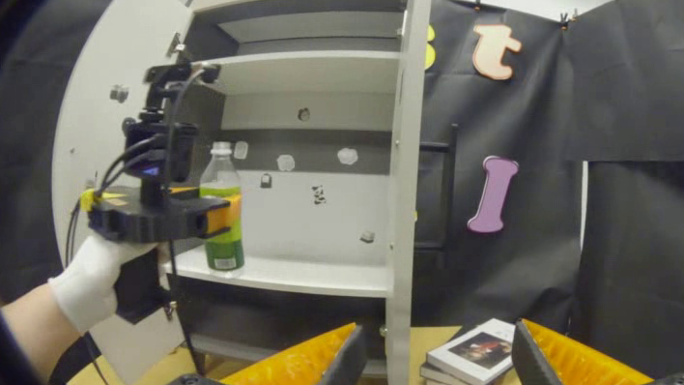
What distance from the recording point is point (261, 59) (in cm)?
52.2

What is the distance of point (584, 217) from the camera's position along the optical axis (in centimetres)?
88.4

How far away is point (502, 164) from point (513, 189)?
104 mm

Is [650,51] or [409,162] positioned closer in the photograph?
[409,162]

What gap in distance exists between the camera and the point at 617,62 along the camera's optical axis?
1.918 ft

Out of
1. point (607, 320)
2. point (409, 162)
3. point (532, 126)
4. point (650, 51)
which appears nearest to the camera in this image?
point (409, 162)

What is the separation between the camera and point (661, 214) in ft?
1.545

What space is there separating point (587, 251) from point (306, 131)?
3.322 ft

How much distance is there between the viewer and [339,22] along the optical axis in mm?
655

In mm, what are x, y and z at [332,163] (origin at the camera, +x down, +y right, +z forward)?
(-80, -25, 779)

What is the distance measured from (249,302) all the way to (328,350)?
0.751 metres

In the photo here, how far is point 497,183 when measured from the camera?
938 millimetres

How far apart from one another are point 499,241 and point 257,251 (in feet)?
2.573

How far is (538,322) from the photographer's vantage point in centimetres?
92.8

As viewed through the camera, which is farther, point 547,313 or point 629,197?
point 547,313

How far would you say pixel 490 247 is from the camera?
956 mm

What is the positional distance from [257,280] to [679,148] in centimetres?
99.1

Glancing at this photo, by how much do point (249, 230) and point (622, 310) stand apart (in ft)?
3.627

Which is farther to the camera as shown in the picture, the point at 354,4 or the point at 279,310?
the point at 279,310

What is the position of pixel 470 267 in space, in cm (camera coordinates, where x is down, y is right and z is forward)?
(29.5, 43.4, 96.8)

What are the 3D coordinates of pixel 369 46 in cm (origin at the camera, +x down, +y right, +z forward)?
(-43.9, 4.7, 74.7)

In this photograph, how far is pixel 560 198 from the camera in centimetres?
90.1

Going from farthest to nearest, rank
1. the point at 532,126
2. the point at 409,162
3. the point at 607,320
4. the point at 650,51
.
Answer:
the point at 532,126, the point at 607,320, the point at 650,51, the point at 409,162
